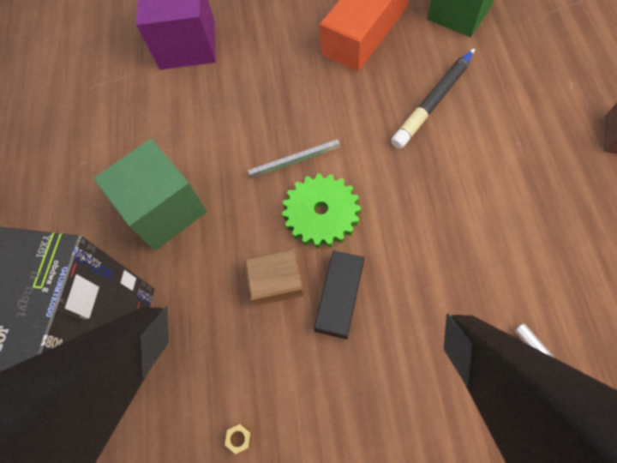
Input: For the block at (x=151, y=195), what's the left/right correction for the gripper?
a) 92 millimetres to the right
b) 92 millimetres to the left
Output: b
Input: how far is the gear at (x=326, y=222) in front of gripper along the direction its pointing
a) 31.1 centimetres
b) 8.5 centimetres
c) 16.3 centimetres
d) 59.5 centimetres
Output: c
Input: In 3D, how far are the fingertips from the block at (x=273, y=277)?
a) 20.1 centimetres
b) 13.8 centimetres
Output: b
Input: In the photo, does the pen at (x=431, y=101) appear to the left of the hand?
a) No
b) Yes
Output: a
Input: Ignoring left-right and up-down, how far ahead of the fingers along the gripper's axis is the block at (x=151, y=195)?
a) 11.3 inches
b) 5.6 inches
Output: b
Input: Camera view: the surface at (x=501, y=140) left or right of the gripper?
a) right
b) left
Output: a
